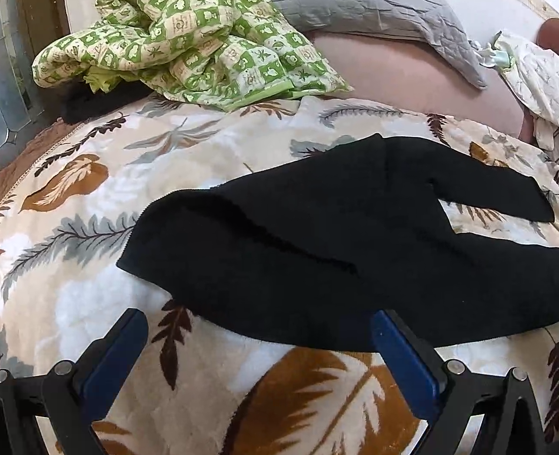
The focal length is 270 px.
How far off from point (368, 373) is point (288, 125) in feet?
1.138

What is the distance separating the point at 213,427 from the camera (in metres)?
0.125

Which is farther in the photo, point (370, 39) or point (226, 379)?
point (370, 39)

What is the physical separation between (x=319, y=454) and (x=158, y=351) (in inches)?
4.89

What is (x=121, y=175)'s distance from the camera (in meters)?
0.290

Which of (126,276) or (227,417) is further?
(126,276)

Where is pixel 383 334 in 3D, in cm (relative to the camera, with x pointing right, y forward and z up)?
(4.4, 9.9, -4.4)

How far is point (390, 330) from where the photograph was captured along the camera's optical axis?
0.307 feet

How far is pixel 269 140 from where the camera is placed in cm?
35.3

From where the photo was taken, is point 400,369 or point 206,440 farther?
point 206,440

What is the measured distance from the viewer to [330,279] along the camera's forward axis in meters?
0.195

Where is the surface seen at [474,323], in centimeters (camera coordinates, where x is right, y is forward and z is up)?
(16.8, 17.2, -8.0)

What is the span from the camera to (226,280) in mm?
185

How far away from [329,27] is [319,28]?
0.023 metres

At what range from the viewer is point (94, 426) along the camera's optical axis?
111mm

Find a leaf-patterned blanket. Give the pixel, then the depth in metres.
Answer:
(99, 216), 0.242 metres

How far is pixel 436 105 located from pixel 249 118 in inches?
18.37

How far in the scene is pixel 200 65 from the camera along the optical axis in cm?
41.2
